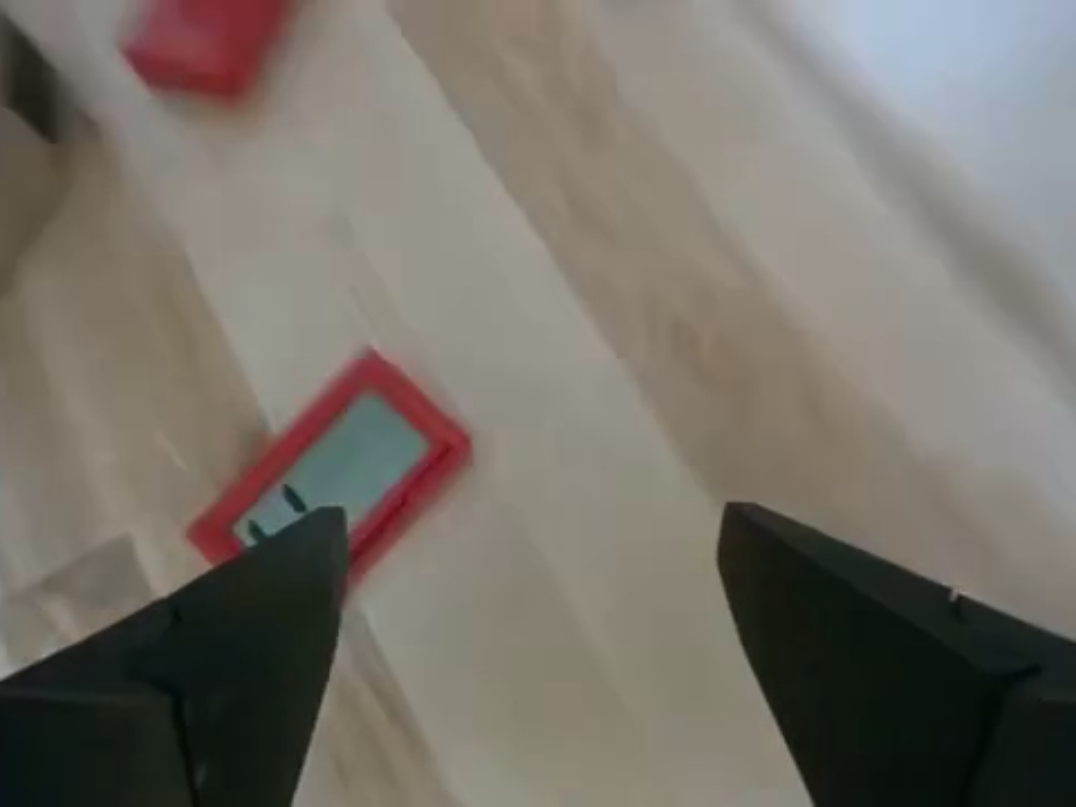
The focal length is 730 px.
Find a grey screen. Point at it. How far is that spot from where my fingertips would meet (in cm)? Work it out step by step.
Where the fingertips would meet: at (544, 537), depth ≈ 11.0 cm
Grey screen: at (335, 469), depth ≈ 18.7 cm
Forward = object depth − fingertip depth = 18.7 − 11.0 = 7.7 cm
Right of the fingertips ≈ -4.7 cm
Down from the fingertips ≈ -0.4 cm
Total distance = √(forward² + right² + down²) = √(7.7² + (-4.7)² + (-0.4)²) = 9.0 cm
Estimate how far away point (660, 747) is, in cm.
16.8
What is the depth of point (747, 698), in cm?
17.0
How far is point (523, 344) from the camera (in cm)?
19.7
